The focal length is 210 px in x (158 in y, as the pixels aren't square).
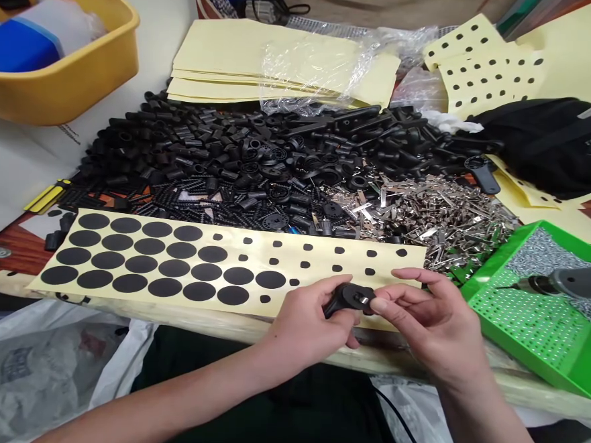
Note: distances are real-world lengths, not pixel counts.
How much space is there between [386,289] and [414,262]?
0.084m

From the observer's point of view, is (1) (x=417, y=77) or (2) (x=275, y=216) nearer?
(2) (x=275, y=216)

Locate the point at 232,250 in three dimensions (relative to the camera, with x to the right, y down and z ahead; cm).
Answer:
(-8.7, 5.3, 28.4)

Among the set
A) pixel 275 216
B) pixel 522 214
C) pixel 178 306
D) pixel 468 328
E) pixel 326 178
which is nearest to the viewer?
pixel 468 328

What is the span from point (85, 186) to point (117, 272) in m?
0.200

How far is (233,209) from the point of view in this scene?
1.027 feet

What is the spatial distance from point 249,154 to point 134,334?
1.552ft

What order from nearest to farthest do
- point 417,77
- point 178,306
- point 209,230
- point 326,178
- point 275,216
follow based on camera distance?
point 178,306 → point 209,230 → point 275,216 → point 326,178 → point 417,77

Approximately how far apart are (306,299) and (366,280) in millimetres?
114

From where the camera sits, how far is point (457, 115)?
0.517m

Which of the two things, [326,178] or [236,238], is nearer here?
[236,238]

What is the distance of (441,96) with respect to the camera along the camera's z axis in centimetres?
49.2

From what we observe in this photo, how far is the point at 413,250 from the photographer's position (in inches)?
11.66

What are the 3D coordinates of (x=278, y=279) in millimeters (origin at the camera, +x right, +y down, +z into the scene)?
(-24, 102, 276)

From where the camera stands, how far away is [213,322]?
0.757 ft

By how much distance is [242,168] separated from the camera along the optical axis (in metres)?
0.345

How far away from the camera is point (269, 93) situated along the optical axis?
437 mm

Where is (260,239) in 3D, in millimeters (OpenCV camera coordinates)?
(-50, 33, 294)

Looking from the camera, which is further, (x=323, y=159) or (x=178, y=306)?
(x=323, y=159)

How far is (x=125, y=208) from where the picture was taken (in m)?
0.286

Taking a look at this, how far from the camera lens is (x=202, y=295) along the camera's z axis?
9.75 inches

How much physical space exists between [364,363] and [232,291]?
0.179 meters

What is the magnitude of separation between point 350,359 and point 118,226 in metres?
0.357
